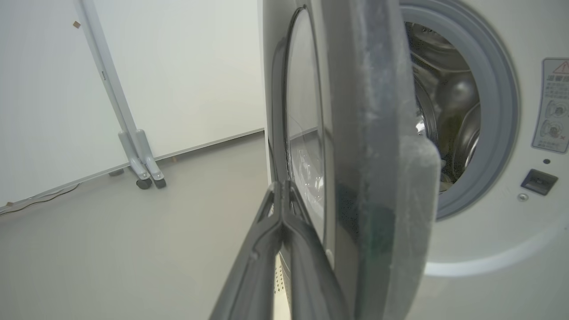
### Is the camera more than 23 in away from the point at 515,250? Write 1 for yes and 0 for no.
0

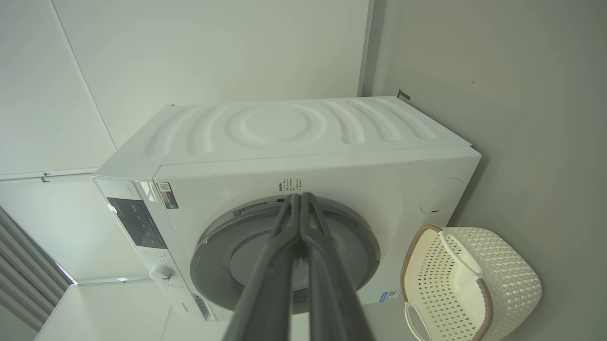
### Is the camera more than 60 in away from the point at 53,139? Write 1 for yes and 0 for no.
0

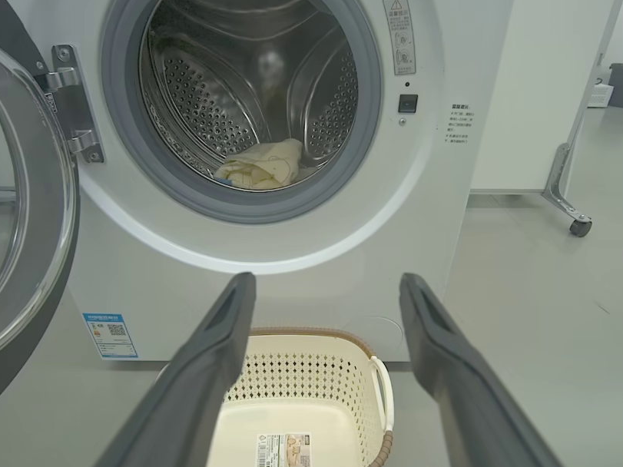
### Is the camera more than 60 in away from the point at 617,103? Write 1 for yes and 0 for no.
1

